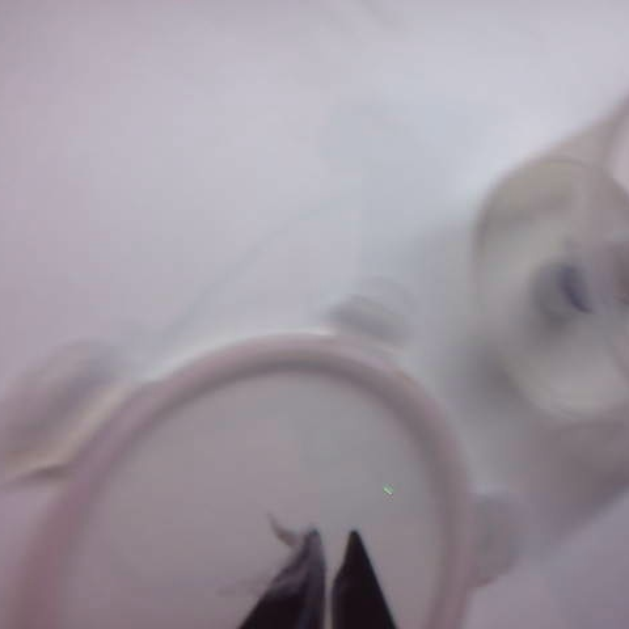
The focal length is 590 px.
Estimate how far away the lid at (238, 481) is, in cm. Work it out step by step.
Physical size ≈ 14.9 cm
Edges: (69, 483), (465, 479)
Apparent size = sqrt((465 - 69)^2 + (483 - 479)^2) = 396 px
Distance = focal length * physical size / apparent size = 590 * 14.9 / 396 = 22.2 cm
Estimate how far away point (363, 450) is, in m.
0.23
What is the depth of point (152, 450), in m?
0.19
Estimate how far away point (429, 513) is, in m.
0.24
